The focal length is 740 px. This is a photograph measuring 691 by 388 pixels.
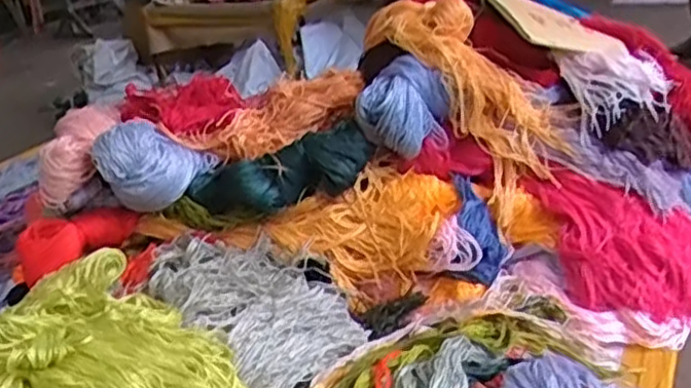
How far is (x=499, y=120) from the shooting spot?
78.8 centimetres

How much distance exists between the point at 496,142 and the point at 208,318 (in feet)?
1.172

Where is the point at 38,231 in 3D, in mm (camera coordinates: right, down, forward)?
(-335, 41, 802)

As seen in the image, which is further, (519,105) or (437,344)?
(519,105)

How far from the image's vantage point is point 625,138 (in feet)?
2.504

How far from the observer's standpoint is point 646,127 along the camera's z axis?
0.774 metres

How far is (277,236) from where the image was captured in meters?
0.772

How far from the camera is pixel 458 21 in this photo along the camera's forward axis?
78.6 cm

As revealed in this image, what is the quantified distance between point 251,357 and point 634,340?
0.352m

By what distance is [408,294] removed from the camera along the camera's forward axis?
767 millimetres

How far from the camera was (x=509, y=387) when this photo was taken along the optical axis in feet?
1.838

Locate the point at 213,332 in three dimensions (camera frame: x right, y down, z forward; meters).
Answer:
(-0.112, 0.117, 0.623)

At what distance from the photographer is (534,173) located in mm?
768

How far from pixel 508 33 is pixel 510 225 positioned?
0.205 meters

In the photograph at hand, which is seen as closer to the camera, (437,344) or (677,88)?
(437,344)

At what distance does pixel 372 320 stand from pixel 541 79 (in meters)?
0.319

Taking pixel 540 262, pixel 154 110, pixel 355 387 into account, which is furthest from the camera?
pixel 154 110

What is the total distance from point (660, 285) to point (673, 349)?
0.059m

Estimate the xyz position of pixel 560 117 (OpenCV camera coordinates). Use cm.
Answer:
(23.1, -8.2, 78.9)

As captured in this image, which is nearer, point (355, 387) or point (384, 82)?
point (355, 387)

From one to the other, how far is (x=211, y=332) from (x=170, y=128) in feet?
0.922

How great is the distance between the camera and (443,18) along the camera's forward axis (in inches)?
31.03

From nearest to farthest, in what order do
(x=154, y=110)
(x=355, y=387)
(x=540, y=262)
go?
(x=355, y=387)
(x=540, y=262)
(x=154, y=110)
